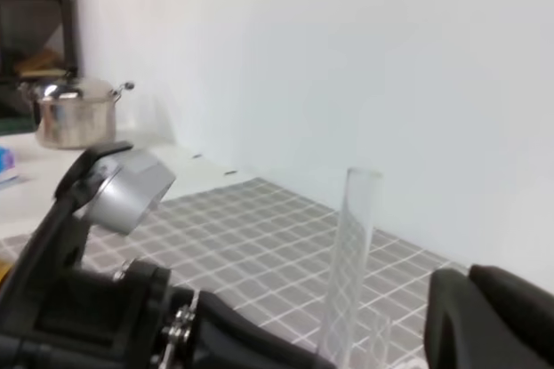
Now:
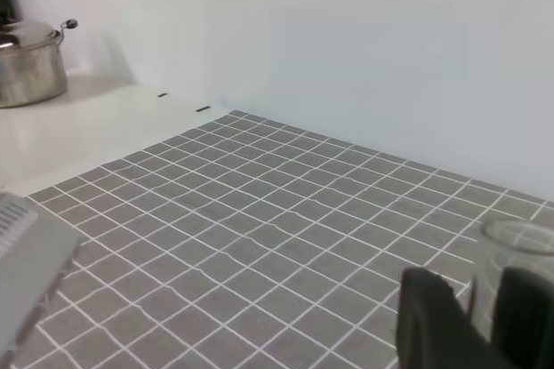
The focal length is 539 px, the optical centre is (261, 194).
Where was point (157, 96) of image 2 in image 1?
[193, 156]
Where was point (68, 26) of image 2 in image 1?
[126, 87]
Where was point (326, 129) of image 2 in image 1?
[333, 203]
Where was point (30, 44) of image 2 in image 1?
[92, 98]
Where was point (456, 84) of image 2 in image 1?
[443, 180]
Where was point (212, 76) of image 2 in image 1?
[243, 146]
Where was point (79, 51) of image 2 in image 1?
[130, 109]
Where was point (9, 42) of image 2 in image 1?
[74, 93]
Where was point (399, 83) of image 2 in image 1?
[397, 173]
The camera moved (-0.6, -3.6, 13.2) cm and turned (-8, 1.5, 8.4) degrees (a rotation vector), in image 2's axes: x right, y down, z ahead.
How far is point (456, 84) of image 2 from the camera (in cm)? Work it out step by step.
In image 1: (443, 180)
Lens distortion: small
With the camera's turn undone = (443, 180) rotated by (8, -1.5, -8.4) degrees = (421, 79)
Parallax in x = 421 - 456 = -35 px
Pixels from centre = 421 - 261 = 160 px
Depth = (focal length * move right - pixels from centre * move ahead) / parallax = (539 * (-0.6) - 160 * 13.2) / (-35) = (-323.4 - 2112) / (-35) = -2435.4 / (-35) = 69.6 cm
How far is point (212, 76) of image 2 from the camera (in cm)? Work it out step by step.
In image 1: (243, 146)
Lens distortion: small
With the camera's turn undone = (243, 146) rotated by (8, -1.5, -8.4) degrees = (216, 73)
Parallax in x = 216 - 212 = 4 px, too small to triangulate
Depth: about 103.7 cm
